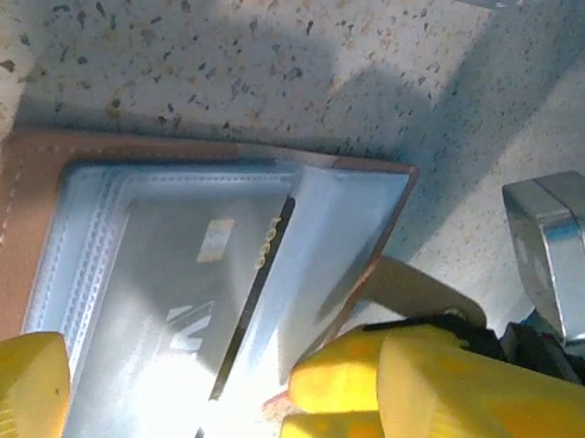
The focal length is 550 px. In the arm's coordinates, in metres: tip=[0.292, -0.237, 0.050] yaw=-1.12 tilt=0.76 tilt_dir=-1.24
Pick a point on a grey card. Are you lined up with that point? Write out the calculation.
Grey card: pixel (179, 276)
Where the gripper would land if it went straight down: (126, 278)
Gap right in the picture ~ 0.014 m
Gap up in the picture ~ -0.008 m
Picture right, in the arm's axes = (cos(yaw), sin(yaw)) = (cos(-1.12), sin(-1.12)) = (0.436, -0.900)
Picture up, in the arm's axes = (-sin(yaw), cos(yaw)) = (0.900, 0.436)
Move = gap right * picture right + gap up * picture up = 0.014 * (0.436, -0.900) + (-0.008) * (0.900, 0.436) = (-0.001, -0.016) m
New position = tip + move = (0.292, -0.237) + (-0.001, -0.016) = (0.291, -0.253) m
Length of the move = sqrt((-0.001)**2 + (-0.016)**2) = 0.016 m
Lined up (within 0.02 m)? 0.016 < 0.02, so yes
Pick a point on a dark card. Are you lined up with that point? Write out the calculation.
Dark card: pixel (247, 302)
Where the gripper would land if it went straight down: (126, 278)
Gap right in the picture ~ 0.037 m
Gap up in the picture ~ -0.034 m
Picture right, in the arm's axes = (cos(yaw), sin(yaw)) = (cos(-1.12), sin(-1.12)) = (0.436, -0.900)
Picture up, in the arm's axes = (-sin(yaw), cos(yaw)) = (0.900, 0.436)
Move = gap right * picture right + gap up * picture up = 0.037 * (0.436, -0.900) + (-0.034) * (0.900, 0.436) = (-0.014, -0.048) m
New position = tip + move = (0.292, -0.237) + (-0.014, -0.048) = (0.278, -0.285) m
Length of the move = sqrt((-0.014)**2 + (-0.048)**2) = 0.050 m
Lined up (within 0.02 m)? 0.050 >= 0.02, so no
